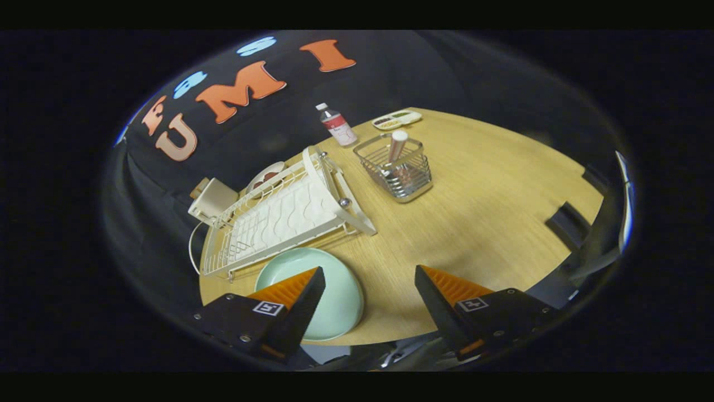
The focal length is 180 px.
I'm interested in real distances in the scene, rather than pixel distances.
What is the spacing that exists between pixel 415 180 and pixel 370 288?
19.6 centimetres

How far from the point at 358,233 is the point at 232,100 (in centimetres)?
71.3

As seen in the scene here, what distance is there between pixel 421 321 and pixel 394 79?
2.740 ft

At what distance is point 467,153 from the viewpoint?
33.6cm

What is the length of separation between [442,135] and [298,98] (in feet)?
1.699

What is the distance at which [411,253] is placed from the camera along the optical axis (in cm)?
23.8

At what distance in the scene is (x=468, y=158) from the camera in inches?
12.84

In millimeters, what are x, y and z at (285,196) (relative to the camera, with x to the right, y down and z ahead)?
(-191, -35, 430)

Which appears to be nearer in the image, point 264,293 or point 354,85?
point 264,293

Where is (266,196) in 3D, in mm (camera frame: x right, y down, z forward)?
(-286, -41, 493)

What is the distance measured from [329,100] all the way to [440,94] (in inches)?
19.66

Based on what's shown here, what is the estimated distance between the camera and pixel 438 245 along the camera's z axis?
23.0 cm

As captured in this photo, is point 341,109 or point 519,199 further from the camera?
point 341,109

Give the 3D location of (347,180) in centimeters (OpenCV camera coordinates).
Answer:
(-3.4, -7.2, 40.7)

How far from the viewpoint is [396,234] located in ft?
0.884

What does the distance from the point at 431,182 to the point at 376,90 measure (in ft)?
1.847

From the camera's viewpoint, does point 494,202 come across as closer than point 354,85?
Yes

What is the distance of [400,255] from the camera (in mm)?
243

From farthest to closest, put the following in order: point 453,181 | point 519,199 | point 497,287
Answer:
1. point 453,181
2. point 519,199
3. point 497,287

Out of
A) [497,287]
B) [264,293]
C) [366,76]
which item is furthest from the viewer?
[366,76]

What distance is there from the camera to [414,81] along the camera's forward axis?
56.2cm

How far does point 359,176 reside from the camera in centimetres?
40.6

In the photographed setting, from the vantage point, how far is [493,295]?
0.237 ft
